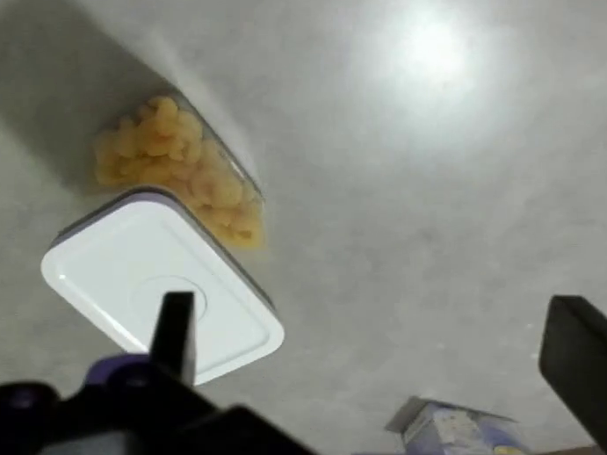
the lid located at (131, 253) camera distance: 0.400m
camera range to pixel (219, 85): 0.508m
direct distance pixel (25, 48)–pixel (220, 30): 0.149m
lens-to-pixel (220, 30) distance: 0.479m
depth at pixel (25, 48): 0.476m
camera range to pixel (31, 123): 0.516m
